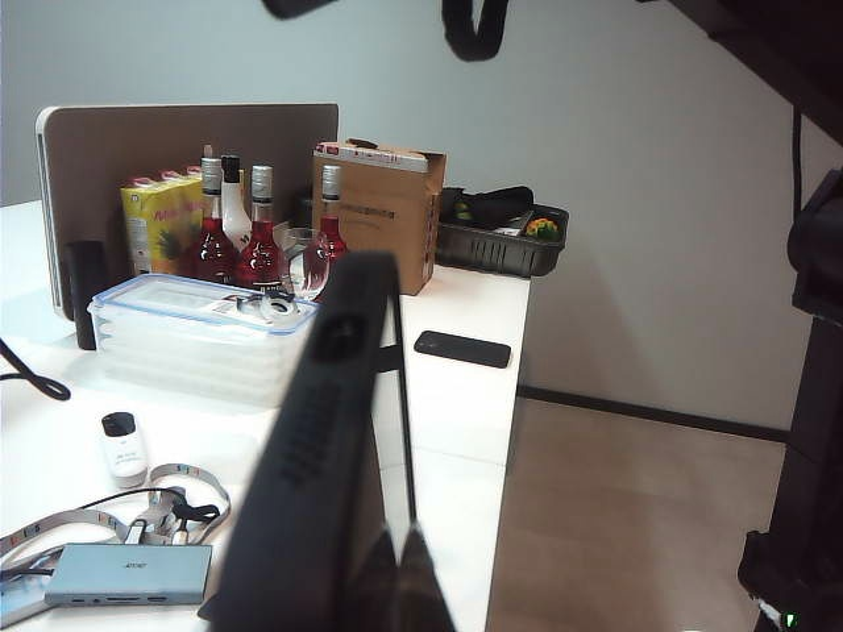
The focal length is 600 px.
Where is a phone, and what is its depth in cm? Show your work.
Position in the image: (445, 345)
Edge pixels: (416, 339), (509, 357)
Size in the image = √((509 − 416)² + (357 − 339)²) = 95 px
Actual size ≈ 16.7 cm
Depth = focal length × actual size / size in the image = 600 × 16.7 / 95 = 105.5 cm
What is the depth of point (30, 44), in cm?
241.4
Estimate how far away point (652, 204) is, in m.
2.114
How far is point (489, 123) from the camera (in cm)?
213.6
